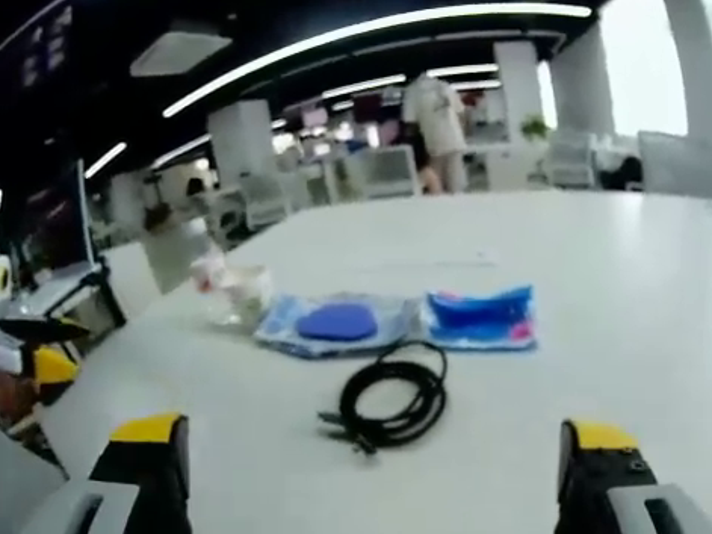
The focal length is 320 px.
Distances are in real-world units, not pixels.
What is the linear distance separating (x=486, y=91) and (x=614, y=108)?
8.372 ft

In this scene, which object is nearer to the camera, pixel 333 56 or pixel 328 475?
pixel 328 475

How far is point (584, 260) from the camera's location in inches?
17.75

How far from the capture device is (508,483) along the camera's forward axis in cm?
17.4

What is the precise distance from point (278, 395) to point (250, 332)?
167 millimetres

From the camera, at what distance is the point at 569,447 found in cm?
7.6

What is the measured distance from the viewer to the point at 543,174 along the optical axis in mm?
2689

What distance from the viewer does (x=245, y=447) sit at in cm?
25.7

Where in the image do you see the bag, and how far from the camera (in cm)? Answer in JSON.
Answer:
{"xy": [331, 322], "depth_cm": 41.7}

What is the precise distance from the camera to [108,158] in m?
4.37

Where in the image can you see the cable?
(389, 401)

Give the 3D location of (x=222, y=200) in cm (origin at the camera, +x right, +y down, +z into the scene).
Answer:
(-161.2, -81.6, 360.6)

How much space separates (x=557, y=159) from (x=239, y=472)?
10.986 ft

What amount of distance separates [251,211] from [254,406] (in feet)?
9.85

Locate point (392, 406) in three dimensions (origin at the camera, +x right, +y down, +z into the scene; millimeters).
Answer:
(33, 130, 280)

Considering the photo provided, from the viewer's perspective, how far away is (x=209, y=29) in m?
2.27

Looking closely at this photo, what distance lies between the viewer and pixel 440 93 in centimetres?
230.9

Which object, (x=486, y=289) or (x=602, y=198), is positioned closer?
(x=486, y=289)

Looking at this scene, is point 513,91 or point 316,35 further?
point 513,91
